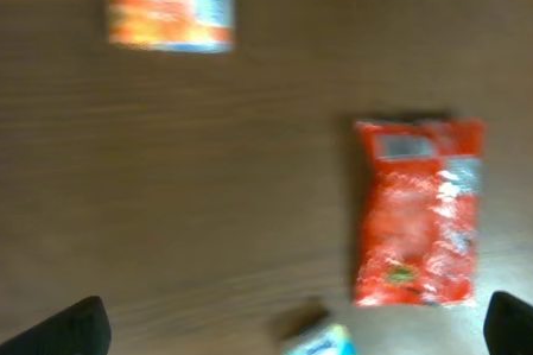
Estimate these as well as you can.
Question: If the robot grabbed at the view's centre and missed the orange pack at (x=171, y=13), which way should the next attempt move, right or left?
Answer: left

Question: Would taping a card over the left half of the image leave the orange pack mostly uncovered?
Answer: no

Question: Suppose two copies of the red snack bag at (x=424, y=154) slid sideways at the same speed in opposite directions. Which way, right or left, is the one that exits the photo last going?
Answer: left

